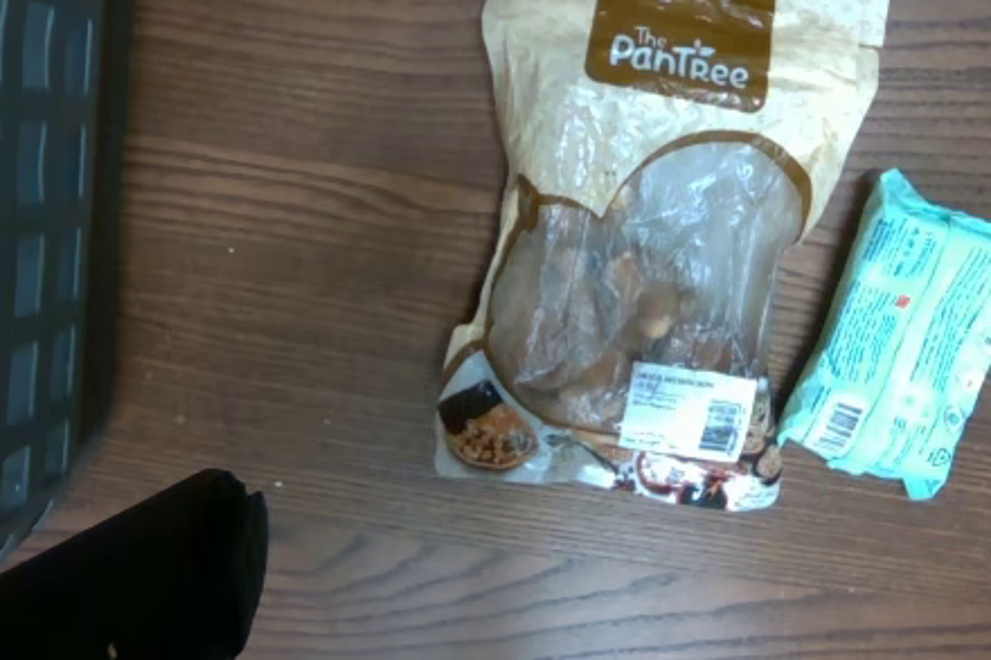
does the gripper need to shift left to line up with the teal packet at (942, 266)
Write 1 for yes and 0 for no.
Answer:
0
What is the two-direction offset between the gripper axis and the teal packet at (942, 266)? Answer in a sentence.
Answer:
It's 5.3 inches right and 2.4 inches down.
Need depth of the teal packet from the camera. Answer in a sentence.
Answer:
I'd say 11.5 inches.
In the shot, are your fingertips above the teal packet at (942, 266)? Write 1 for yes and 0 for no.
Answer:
0.
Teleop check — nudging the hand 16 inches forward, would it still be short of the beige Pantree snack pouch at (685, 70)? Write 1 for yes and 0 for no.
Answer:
0
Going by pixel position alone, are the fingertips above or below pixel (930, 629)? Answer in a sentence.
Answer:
The fingertips appear above pixel (930, 629) in the image.
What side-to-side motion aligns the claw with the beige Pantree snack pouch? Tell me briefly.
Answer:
Roughly 1.2 inches right.
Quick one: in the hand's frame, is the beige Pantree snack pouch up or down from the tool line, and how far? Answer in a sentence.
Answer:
The beige Pantree snack pouch is 0.5 inches up.
